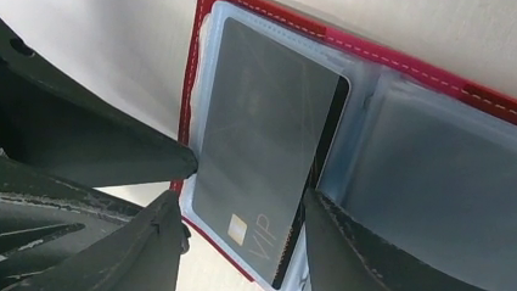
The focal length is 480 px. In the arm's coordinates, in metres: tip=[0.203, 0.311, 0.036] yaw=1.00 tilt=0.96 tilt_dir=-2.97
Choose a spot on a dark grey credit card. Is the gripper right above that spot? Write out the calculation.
Dark grey credit card: pixel (277, 101)
Spot straight below the gripper: (280, 186)
Error right in the image ≈ -0.002 m
Error up in the image ≈ 0.029 m
Image right, in the arm's axes = (cos(yaw), sin(yaw)) = (cos(1.00), sin(1.00)) = (0.540, 0.841)
Image up, in the arm's axes = (-sin(yaw), cos(yaw)) = (-0.841, 0.540)
Move = error right × image right + error up × image up = -0.002 × (0.540, 0.841) + 0.029 × (-0.841, 0.540) = (-0.025, 0.014) m
Goal = tip + move = (0.203, 0.311) + (-0.025, 0.014) = (0.178, 0.325) m
Length of the move = √((-0.025)² + 0.014²) = 0.029 m
Lined up (within 0.02 m)? 0.029 ≥ 0.02, so no
